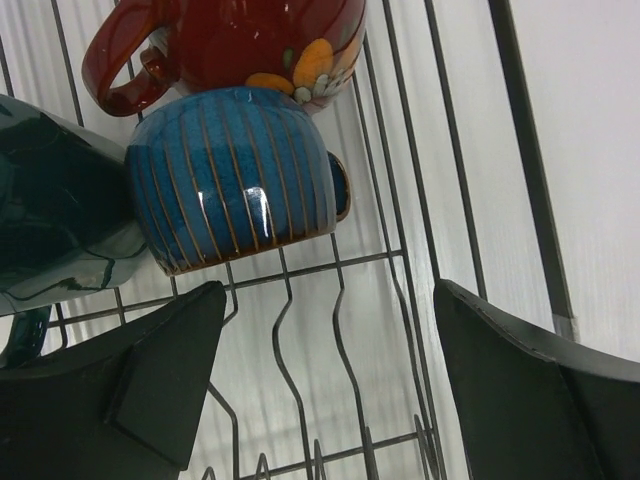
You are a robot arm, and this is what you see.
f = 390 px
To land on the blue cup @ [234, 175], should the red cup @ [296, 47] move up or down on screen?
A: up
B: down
B

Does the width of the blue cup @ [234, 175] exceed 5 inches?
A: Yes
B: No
B

